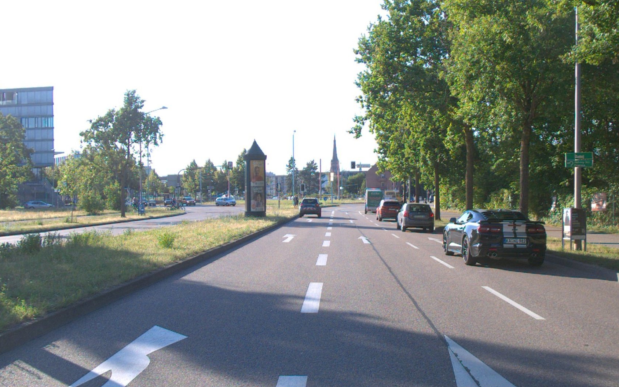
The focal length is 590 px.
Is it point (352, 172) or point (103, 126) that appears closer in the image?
point (103, 126)

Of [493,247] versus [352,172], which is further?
[352,172]

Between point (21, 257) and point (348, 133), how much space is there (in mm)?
23984

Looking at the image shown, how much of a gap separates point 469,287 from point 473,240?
143 inches

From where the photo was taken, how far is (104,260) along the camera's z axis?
1205 centimetres

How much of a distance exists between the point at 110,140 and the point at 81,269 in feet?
137

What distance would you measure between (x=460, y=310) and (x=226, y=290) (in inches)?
155

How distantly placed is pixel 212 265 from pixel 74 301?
19.9ft

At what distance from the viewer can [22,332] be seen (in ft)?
20.5

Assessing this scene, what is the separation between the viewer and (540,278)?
39.1 feet

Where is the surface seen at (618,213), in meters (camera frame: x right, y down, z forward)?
(14.76, 0.92, 27.93)

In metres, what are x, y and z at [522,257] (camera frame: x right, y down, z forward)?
(4.77, 1.36, 13.12)

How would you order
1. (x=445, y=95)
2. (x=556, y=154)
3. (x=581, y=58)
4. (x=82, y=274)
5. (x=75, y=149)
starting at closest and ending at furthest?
1. (x=82, y=274)
2. (x=581, y=58)
3. (x=445, y=95)
4. (x=556, y=154)
5. (x=75, y=149)

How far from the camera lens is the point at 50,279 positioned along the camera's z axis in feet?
31.2

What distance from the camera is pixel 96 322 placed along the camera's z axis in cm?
753

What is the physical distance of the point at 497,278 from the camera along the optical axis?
473 inches

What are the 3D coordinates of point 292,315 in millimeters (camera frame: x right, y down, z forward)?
(-221, 1559, 7930)

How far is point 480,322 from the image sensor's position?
24.6 feet

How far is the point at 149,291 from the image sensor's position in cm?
994

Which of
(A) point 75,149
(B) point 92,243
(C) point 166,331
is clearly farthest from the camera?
(A) point 75,149

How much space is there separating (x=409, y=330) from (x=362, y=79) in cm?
2485

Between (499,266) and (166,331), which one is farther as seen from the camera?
(499,266)

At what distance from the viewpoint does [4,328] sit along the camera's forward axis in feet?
20.2
